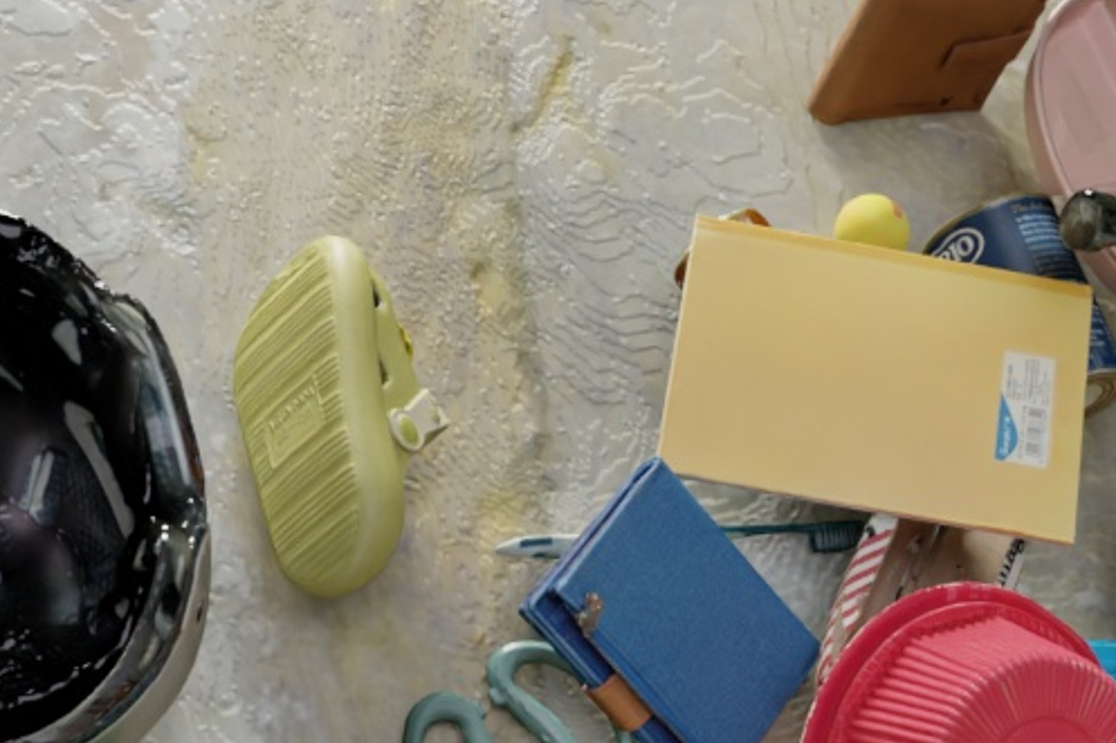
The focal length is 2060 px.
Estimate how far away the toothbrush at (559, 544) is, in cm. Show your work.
Edges: (493, 549), (861, 535)
Physical span across the line of sight ≈ 18.4 cm
Span in pixels = √((861 - 493)² + (549 - 535)²) = 368 px
Depth = focal length × physical span / span in pixels = 2060 × 18.4 / 368 = 103.0 cm
